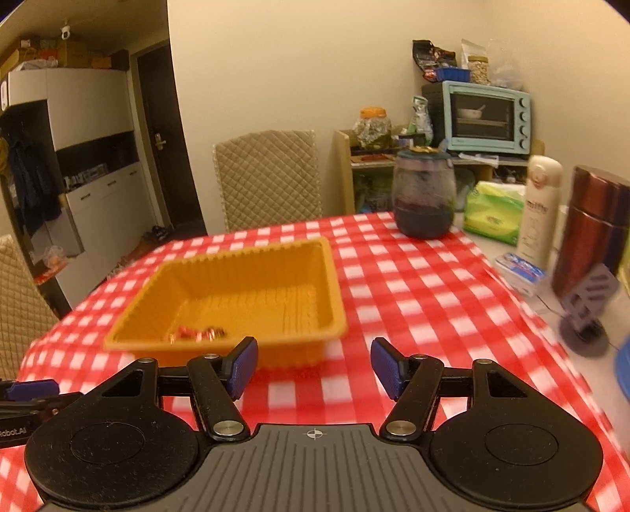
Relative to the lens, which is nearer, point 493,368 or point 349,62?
point 493,368

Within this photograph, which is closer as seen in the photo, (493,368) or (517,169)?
(493,368)

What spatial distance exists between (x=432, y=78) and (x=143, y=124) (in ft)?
9.439

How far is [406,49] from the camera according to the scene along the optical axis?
105.2 cm

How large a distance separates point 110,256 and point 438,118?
8.504 ft

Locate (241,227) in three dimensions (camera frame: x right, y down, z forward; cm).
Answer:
(-31.2, -19.2, 122.3)

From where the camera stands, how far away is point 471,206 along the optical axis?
0.520 metres

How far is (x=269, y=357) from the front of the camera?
0.286 meters

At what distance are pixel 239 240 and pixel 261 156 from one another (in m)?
0.631

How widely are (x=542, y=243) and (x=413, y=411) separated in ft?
1.540

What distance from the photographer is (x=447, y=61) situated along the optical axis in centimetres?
102.5

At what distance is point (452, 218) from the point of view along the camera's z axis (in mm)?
504

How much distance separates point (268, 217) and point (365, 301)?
35.80 inches

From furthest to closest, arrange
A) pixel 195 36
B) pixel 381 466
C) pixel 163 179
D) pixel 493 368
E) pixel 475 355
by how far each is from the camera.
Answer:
pixel 163 179
pixel 195 36
pixel 475 355
pixel 493 368
pixel 381 466

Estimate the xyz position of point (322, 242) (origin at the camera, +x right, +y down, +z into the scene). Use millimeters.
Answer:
(11, -42, 414)

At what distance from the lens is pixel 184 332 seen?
13.91 inches

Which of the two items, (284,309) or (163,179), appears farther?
(163,179)

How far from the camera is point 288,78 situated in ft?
3.730

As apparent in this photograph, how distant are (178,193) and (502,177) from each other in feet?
9.990

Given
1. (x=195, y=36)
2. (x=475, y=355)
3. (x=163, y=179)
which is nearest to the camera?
(x=475, y=355)

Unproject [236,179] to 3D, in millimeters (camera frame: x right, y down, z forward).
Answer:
(-320, -380, 1140)

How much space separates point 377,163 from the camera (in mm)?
976

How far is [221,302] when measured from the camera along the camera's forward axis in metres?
0.429
